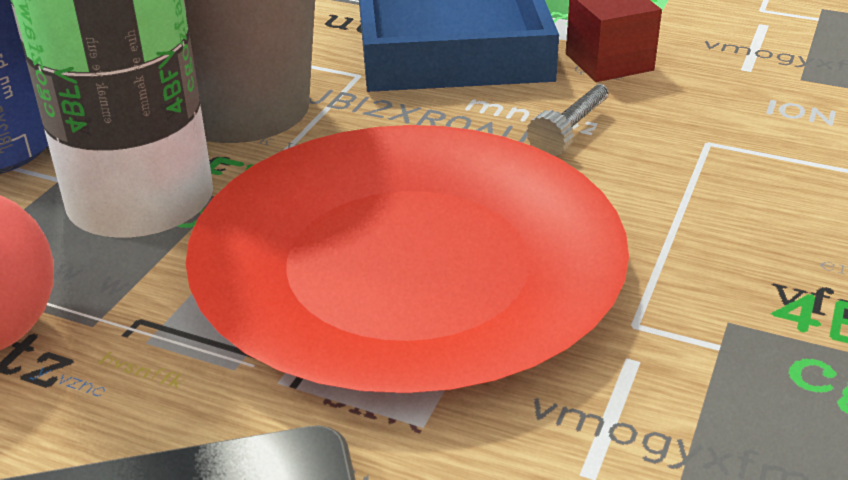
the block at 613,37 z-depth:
505 millimetres
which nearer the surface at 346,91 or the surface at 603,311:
The surface at 603,311
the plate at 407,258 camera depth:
401 millimetres
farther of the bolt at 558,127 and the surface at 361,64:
The surface at 361,64
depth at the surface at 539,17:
518 millimetres
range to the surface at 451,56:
505 millimetres
